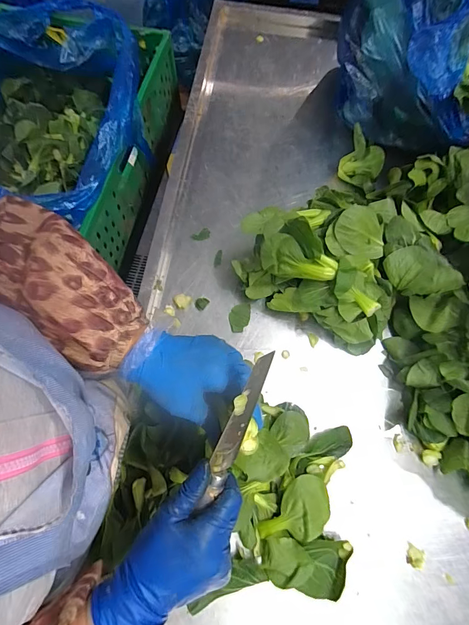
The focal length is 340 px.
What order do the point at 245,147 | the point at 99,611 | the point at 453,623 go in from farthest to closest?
the point at 245,147 → the point at 453,623 → the point at 99,611

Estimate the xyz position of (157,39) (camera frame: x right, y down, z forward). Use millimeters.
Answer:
(-163, -582, 733)

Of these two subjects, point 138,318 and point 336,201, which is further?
point 336,201

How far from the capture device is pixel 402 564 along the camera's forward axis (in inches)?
15.85

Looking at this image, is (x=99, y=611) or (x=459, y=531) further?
(x=459, y=531)

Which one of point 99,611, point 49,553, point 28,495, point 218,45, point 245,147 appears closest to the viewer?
point 28,495

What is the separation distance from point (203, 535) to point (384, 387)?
329 millimetres

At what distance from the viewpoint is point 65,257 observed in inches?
11.74

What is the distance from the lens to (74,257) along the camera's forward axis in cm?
30.4

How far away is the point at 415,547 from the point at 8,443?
0.45 m

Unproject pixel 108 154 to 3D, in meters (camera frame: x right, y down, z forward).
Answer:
(-0.218, -0.273, 0.593)

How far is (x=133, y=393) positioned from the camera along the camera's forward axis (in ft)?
1.49

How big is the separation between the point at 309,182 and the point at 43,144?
0.53 metres

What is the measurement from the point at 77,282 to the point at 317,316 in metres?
0.30

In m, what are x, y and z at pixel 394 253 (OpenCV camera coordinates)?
(0.205, -0.075, 0.440)

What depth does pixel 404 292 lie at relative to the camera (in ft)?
1.46

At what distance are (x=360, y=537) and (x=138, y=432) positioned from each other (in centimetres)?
29.2

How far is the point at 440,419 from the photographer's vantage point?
0.42 meters

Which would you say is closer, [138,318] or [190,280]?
[138,318]

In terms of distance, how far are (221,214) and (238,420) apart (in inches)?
14.88

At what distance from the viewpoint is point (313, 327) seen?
504mm

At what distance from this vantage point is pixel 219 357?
0.30 m

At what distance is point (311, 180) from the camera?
591 mm
